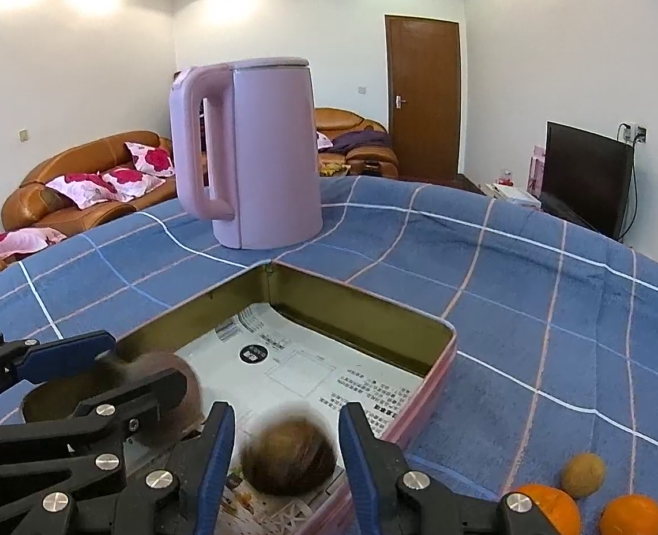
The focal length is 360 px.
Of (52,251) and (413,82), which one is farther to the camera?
(413,82)

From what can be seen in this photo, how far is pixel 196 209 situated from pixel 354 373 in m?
0.223

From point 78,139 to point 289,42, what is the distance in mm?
2564

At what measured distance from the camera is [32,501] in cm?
4.7

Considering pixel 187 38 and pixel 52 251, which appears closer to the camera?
pixel 52 251

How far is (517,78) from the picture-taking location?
2285 mm

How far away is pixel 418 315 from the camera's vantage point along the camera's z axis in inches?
7.63

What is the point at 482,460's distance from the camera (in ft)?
0.504

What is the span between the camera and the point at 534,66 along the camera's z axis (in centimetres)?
195.2

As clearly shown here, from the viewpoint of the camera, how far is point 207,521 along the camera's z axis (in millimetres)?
59

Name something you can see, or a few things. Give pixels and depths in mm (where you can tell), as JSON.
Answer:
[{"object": "brown fruit", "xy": [289, 456]}, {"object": "blue-checked tabletop", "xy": [568, 326], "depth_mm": 258}]

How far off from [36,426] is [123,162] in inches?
124.45

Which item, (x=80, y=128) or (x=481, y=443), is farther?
(x=80, y=128)

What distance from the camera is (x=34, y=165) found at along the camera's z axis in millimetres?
1922

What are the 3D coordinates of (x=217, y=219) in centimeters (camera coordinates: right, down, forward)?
(-11.6, -5.3, 36.2)

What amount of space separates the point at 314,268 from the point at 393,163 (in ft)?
10.082

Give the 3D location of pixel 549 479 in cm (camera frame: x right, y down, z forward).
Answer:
(12.4, 10.4, 13.7)

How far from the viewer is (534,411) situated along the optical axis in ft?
0.594
